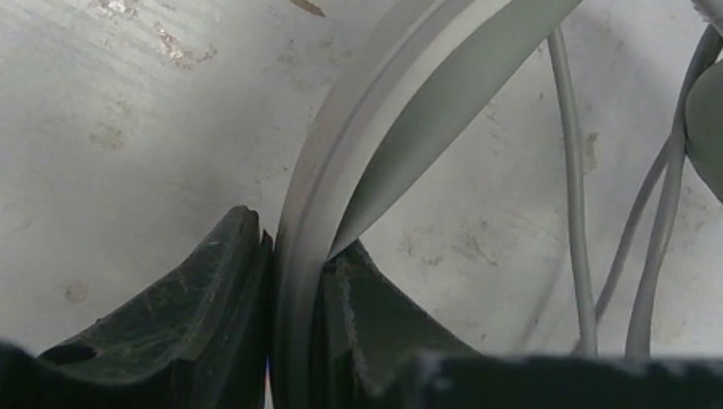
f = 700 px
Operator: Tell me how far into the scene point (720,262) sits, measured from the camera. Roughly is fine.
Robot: The depth is 0.32 metres.
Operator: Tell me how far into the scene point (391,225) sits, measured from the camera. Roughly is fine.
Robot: The depth is 0.24 metres.
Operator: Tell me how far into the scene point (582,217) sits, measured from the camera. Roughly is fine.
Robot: The depth is 0.28 metres.
